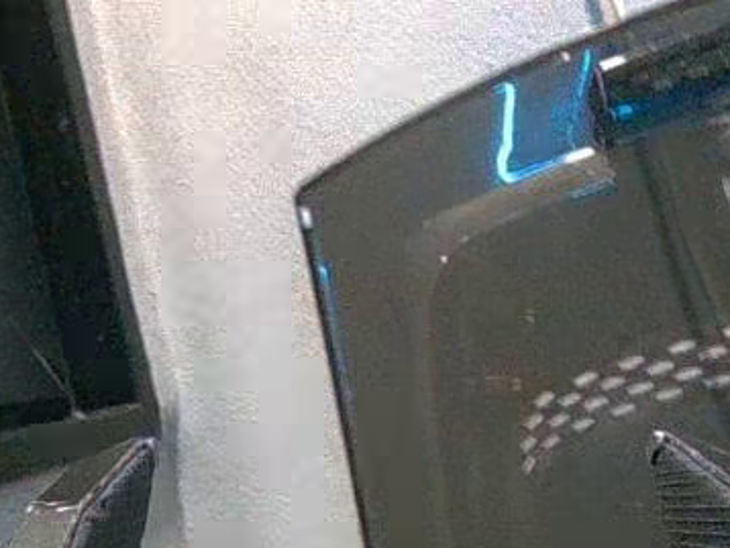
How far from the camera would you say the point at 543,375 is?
It's about 41.0cm away.
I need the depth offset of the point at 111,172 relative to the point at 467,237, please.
Close to 22.1cm.
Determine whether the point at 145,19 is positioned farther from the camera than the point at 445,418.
Yes
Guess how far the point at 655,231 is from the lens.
Close to 40.1cm.
